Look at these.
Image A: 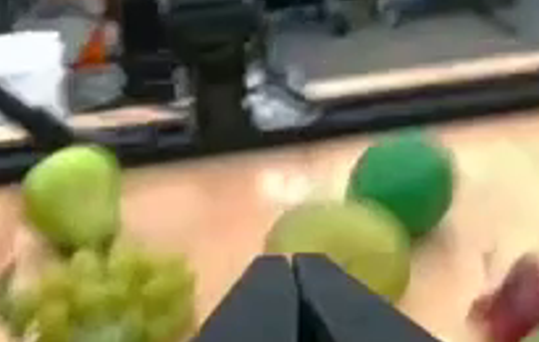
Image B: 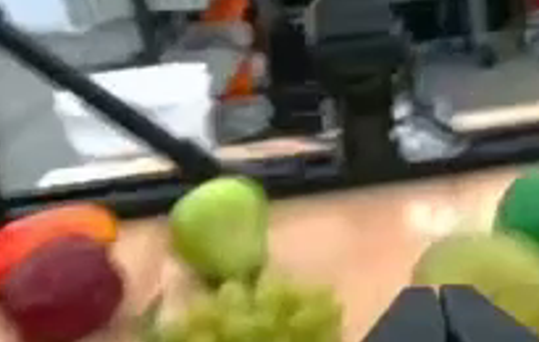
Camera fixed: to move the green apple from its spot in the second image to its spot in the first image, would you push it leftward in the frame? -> yes
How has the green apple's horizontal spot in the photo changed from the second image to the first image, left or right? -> left
